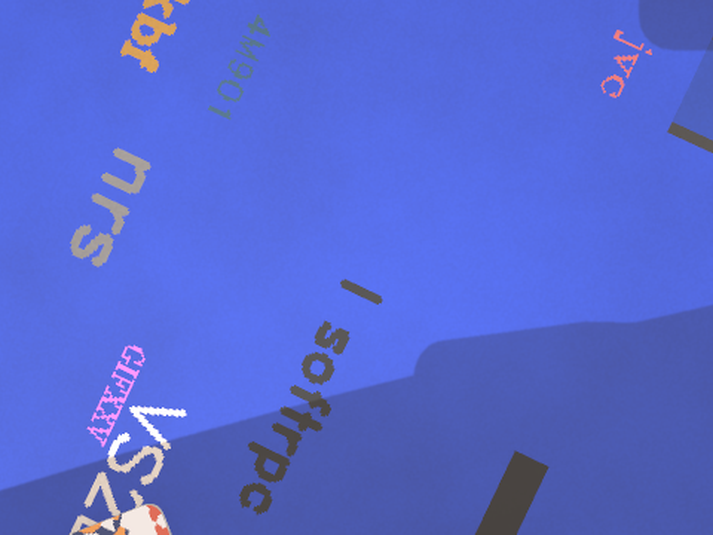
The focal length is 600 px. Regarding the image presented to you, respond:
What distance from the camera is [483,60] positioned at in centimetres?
12.7

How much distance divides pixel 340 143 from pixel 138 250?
0.049 m

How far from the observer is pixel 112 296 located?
0.443ft

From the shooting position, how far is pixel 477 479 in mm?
127

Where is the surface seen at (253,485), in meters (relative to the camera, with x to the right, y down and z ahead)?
(-0.022, 0.047, 0.132)

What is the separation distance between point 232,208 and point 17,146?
0.162 feet

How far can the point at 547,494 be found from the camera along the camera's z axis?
0.412 feet

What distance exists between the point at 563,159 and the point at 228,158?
0.236ft

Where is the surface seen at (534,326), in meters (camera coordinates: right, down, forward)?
(0.038, 0.012, 0.126)

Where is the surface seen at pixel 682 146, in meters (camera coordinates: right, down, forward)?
(0.069, -0.026, 0.123)

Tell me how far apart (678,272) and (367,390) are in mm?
70

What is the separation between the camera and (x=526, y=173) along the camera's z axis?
126 mm

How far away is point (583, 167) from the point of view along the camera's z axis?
0.125 m

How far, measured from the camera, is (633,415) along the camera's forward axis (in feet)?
0.406

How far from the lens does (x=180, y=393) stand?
0.133 m

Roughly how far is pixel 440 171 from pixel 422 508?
0.072 m

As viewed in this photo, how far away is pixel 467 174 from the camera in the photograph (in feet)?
0.419
